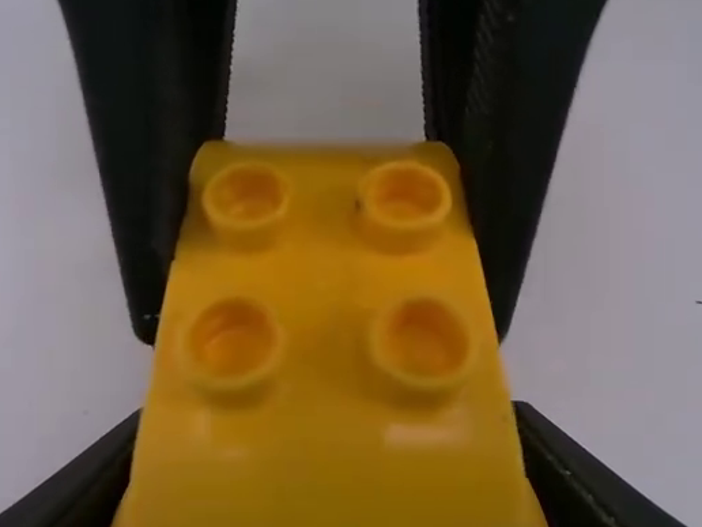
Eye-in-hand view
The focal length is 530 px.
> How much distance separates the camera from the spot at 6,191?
approximately 13.5cm
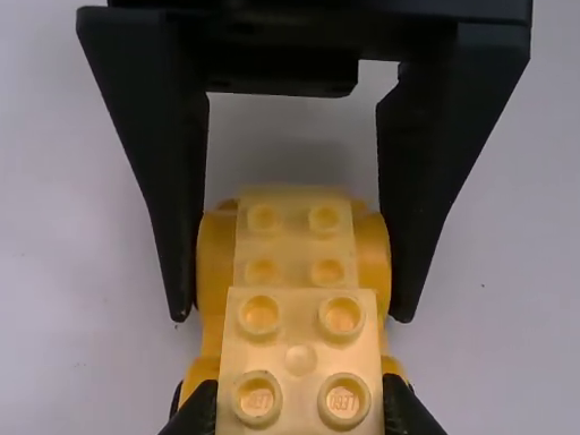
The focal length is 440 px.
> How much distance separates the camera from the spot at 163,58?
approximately 9.8cm
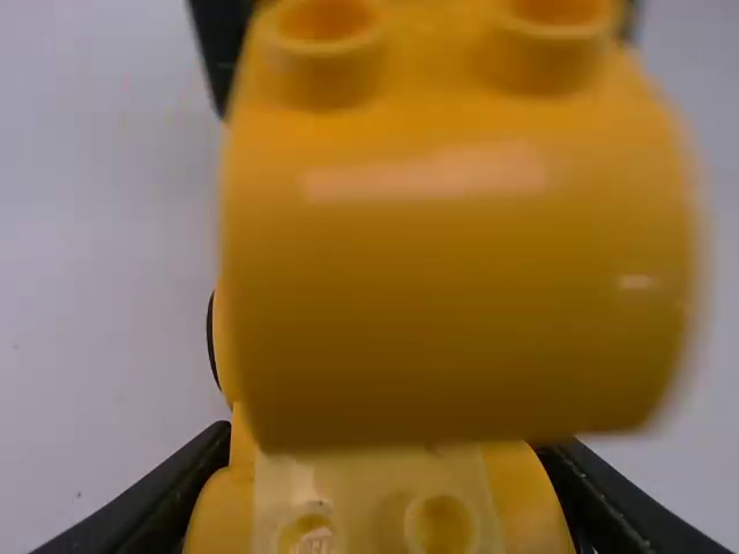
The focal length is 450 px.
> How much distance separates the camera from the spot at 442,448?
approximately 6.3cm
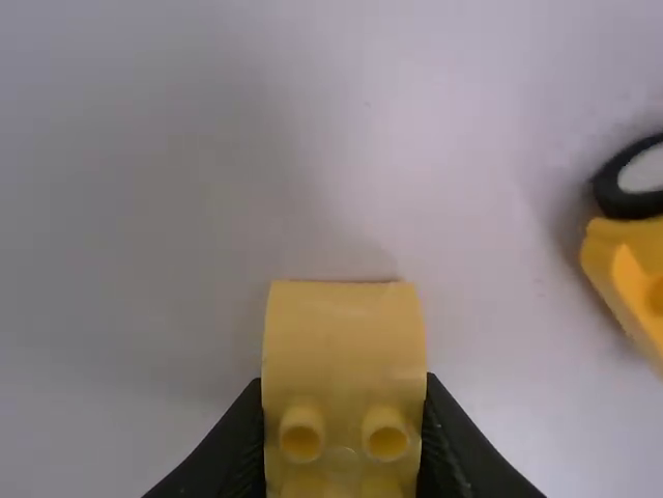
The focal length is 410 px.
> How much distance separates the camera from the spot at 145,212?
approximately 8.4cm
